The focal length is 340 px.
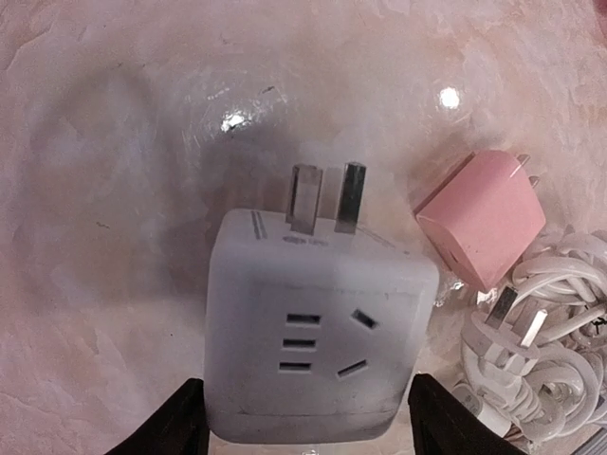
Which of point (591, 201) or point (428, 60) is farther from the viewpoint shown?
point (591, 201)

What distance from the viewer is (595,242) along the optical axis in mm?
107

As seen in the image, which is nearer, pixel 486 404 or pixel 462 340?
pixel 462 340

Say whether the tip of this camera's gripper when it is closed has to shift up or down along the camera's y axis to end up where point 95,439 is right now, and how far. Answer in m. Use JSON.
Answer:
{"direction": "down", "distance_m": 0.064}

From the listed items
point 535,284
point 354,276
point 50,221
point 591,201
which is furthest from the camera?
point 591,201

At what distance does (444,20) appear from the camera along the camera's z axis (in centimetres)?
11.7

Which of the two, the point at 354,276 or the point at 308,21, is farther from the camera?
the point at 308,21

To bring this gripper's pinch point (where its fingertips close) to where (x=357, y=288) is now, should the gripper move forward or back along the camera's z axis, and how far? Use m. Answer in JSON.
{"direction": "back", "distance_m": 0.021}

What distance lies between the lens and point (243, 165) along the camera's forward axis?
0.118 metres

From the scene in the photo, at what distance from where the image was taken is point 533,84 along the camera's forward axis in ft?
0.432

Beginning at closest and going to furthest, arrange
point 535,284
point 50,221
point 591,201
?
point 50,221 < point 535,284 < point 591,201

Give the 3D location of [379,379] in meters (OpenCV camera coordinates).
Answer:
(0.020, 0.039, 0.080)

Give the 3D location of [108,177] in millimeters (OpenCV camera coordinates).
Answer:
(-73, -19, 109)

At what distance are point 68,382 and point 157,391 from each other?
0.158ft

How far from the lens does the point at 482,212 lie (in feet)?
0.359

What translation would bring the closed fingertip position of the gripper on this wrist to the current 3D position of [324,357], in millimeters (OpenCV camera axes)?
(4, -20, -19)

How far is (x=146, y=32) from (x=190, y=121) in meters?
0.040

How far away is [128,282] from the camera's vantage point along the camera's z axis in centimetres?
11.9

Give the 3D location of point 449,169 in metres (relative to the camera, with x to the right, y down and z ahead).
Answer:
(0.061, -0.025, 0.132)

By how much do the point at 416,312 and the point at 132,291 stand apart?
0.105m

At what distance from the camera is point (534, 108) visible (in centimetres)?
13.4

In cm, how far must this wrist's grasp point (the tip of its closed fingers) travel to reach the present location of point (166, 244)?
7.3

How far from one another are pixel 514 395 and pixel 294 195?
0.384 ft

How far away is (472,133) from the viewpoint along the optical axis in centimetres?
13.1

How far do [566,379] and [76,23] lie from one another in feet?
0.838

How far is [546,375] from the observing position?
11.4 cm

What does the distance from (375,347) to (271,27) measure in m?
0.111
